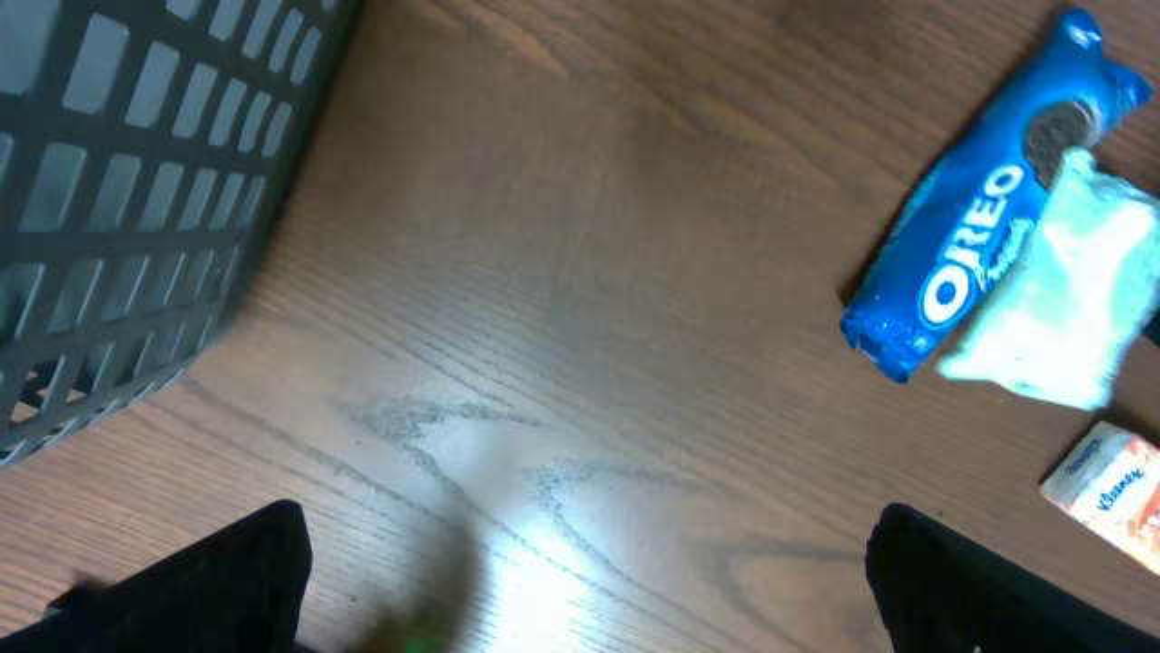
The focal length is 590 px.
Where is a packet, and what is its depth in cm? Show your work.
Location: (972, 209)
Edges: (943, 157), (1031, 230)
Size in the image = sqrt((1031 - 943)^2 + (230 - 157)^2) = 114 px
True size: about 5.6 cm
Distance from the camera = focal length * true size / size in the image = 590 * 5.6 / 114 = 29.0 cm
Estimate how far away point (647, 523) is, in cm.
34.9
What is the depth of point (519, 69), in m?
0.314
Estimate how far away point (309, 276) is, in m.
0.330
